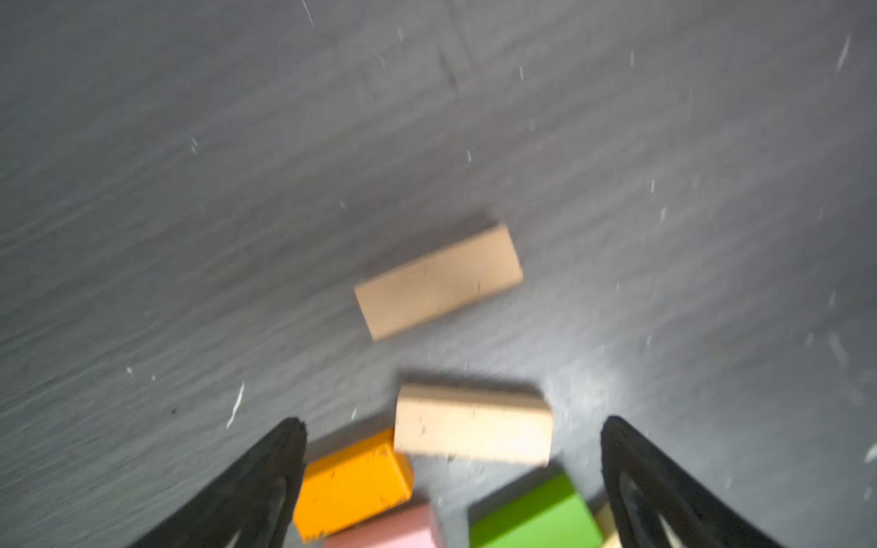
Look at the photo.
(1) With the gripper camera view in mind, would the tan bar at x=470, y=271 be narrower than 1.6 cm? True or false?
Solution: False
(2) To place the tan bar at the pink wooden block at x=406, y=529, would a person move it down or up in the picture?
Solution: down
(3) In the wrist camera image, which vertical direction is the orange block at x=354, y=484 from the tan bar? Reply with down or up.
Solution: down
